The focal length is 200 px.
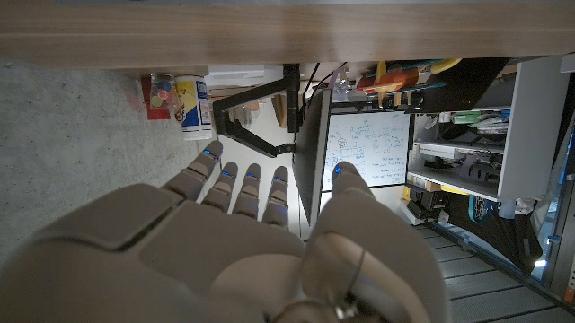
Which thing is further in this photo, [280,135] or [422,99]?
[280,135]

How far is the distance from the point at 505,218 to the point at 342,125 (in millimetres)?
1608

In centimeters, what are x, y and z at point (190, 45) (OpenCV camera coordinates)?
(-15.9, -19.0, 33.9)

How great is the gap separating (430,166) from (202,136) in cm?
265.5

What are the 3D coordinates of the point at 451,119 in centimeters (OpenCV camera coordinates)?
(168.5, -43.2, 199.9)

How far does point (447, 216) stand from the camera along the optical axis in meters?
2.365

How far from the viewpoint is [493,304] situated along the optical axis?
1599 mm

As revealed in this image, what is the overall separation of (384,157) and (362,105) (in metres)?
0.615

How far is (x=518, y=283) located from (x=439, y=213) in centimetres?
77.8

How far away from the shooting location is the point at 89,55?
1.165 ft

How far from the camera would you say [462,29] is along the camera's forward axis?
35.3cm

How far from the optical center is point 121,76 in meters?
0.655

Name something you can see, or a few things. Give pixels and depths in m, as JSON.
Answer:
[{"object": "yellow label", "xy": [190, 103], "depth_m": 0.704}]

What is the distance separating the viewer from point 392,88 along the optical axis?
652 millimetres

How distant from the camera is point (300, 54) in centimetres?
42.3

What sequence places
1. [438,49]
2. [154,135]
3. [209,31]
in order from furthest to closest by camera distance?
[154,135] > [438,49] > [209,31]

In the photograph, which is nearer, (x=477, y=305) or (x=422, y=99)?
(x=422, y=99)

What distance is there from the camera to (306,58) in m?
0.457
